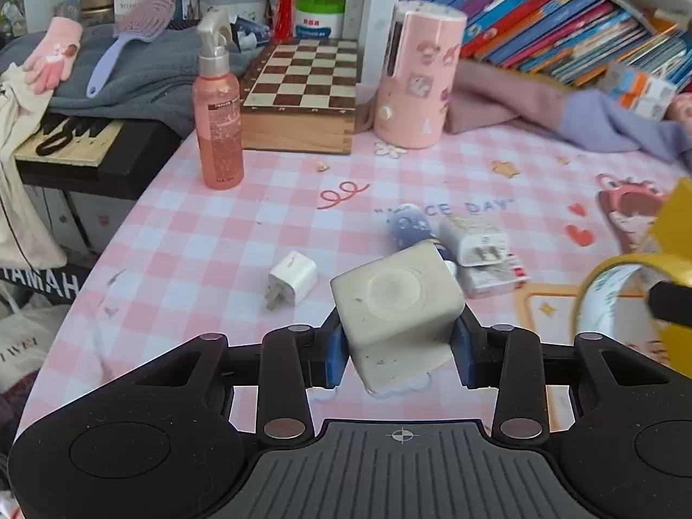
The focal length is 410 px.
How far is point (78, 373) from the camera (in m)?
0.198
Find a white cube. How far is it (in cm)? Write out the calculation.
Location: (397, 310)
Edges: (348, 342), (464, 297)
Size in pixels = sqrt((464 - 348)**2 + (342 - 297)**2) = 124 px
Real size ~ 3.7 cm
Depth = focal length * real size / size in pixels = 410 * 3.7 / 124 = 12.2 cm
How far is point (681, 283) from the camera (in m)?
0.157
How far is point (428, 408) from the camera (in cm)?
24.3
